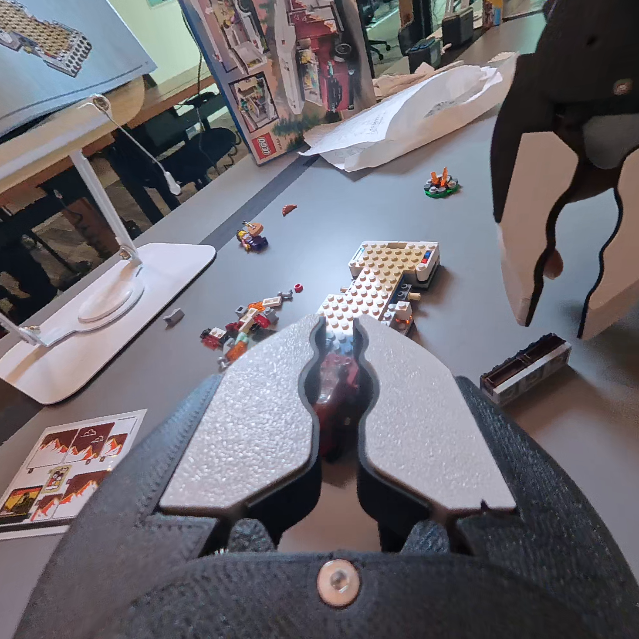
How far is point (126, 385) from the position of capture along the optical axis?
302 millimetres

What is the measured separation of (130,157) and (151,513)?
1.937 metres

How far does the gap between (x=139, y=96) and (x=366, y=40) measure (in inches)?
183.96

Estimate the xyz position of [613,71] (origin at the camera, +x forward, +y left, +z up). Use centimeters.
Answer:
(13.9, -11.7, 9.8)

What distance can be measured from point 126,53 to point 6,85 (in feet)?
0.383

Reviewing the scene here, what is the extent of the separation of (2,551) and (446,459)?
0.295m

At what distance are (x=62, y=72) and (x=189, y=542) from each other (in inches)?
15.20

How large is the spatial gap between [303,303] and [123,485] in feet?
0.781

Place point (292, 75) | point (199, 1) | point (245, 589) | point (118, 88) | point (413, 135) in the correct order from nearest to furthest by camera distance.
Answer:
point (245, 589) → point (118, 88) → point (413, 135) → point (199, 1) → point (292, 75)

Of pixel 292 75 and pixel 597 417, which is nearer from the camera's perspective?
pixel 597 417

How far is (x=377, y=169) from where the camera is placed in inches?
17.25

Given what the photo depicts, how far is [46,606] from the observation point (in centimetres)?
5.0

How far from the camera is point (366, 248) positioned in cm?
29.3

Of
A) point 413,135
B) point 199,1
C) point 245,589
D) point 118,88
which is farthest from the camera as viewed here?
point 199,1

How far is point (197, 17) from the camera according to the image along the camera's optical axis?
482 mm

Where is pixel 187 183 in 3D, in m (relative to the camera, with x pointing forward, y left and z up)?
(2.455, 0.853, 0.884)

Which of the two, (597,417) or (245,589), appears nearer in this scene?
(245,589)

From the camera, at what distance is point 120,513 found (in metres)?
0.062

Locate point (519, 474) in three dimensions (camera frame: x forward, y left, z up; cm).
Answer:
(6.5, -4.0, -3.1)

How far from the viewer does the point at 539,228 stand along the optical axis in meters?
0.165

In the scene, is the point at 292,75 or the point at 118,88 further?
the point at 292,75

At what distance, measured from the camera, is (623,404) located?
15.8 cm

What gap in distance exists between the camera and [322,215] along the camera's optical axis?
0.403 m
